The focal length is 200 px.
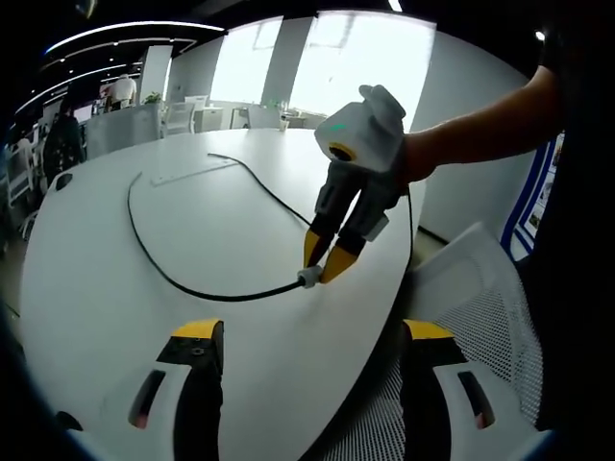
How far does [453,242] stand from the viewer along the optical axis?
30.5 centimetres

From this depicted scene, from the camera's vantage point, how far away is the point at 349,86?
2255 millimetres

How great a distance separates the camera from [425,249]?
6.724 ft

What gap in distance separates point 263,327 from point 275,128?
166.7 cm

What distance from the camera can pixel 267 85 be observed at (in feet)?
9.664

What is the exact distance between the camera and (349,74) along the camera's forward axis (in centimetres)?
216.1

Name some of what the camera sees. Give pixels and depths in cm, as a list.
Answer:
- gland (307,279): 21.3 cm

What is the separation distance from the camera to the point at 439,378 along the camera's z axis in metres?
0.049

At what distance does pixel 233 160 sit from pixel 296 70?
304.1cm

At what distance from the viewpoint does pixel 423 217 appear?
2301 mm

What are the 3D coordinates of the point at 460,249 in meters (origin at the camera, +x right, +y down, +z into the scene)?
(0.259, 0.029, 0.281)

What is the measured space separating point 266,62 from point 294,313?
164.66 inches

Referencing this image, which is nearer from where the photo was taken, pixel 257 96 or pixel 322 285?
pixel 322 285

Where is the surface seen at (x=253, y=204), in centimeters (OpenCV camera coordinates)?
(-12.6, -6.2, 43.3)

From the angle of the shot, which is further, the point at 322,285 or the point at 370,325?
the point at 322,285

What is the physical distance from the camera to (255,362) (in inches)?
6.98

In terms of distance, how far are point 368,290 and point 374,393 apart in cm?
16.1

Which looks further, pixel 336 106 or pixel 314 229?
pixel 336 106
